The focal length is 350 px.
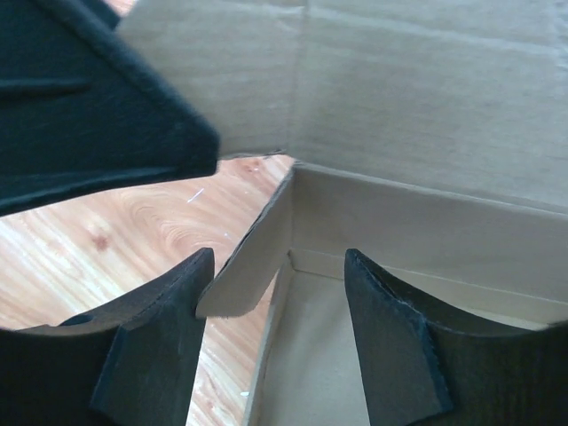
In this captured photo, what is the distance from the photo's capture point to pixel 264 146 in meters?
0.099

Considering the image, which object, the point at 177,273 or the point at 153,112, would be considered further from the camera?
the point at 177,273

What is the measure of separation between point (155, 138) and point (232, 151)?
23 mm

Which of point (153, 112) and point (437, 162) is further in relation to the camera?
point (437, 162)

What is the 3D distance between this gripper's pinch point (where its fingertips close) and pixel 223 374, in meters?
0.203

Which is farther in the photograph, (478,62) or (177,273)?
(177,273)

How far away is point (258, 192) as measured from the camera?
362 mm

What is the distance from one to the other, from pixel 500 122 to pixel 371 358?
0.075 meters

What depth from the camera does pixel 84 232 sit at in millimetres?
347

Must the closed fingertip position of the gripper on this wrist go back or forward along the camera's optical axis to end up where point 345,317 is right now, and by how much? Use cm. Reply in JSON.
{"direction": "forward", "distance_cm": 16.7}

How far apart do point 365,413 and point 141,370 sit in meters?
0.274

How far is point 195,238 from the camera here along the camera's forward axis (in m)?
0.345

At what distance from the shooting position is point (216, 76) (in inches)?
3.20

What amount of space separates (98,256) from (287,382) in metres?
0.217

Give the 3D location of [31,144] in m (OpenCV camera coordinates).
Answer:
(-0.050, -0.013, 0.068)

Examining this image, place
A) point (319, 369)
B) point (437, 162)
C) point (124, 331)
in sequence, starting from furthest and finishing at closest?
point (319, 369), point (437, 162), point (124, 331)

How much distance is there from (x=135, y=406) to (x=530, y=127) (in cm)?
11.1

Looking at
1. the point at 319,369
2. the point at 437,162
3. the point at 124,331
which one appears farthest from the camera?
the point at 319,369

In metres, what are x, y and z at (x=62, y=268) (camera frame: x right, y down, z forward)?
(-0.214, 0.056, 0.334)

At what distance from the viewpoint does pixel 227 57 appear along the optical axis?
0.080 m

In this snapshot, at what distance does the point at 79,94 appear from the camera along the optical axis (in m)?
0.066

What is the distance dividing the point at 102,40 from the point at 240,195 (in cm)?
29.8

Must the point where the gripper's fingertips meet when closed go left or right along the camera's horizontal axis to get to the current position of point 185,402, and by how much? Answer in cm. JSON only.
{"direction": "left", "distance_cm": 2.4}

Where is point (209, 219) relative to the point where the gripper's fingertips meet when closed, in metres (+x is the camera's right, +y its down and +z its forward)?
(-0.067, -0.011, 0.202)

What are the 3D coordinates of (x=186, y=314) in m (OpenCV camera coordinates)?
(-0.030, 0.033, 0.110)

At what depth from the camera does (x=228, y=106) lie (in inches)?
3.43

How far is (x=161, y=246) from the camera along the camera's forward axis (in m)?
0.342
